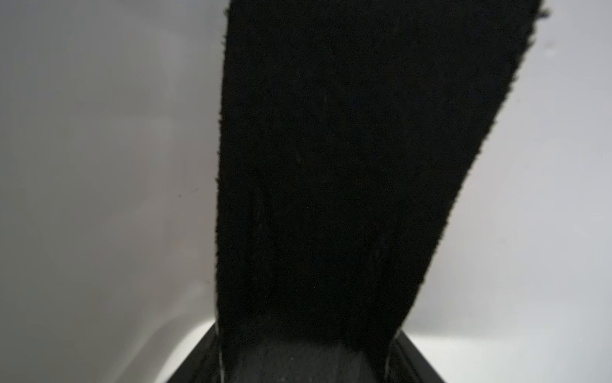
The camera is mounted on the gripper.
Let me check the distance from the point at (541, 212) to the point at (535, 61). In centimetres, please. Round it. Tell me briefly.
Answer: Somewhere around 4 centimetres.
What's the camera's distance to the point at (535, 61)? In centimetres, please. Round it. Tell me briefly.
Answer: Around 7 centimetres.
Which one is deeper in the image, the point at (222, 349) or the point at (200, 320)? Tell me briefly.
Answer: The point at (200, 320) sits farther back.
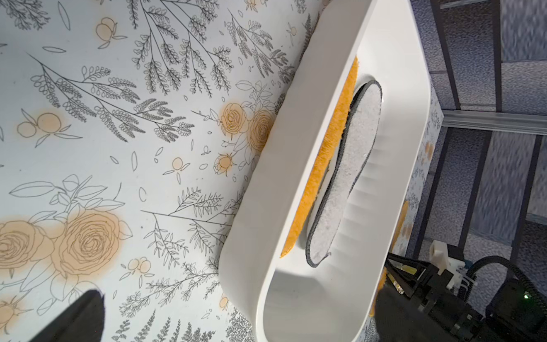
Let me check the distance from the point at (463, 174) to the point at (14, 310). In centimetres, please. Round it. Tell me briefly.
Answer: Somewhere around 93 centimetres.
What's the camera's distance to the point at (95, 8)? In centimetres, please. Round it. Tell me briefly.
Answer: Around 14 centimetres.
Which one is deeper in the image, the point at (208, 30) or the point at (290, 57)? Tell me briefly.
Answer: The point at (290, 57) sits farther back.
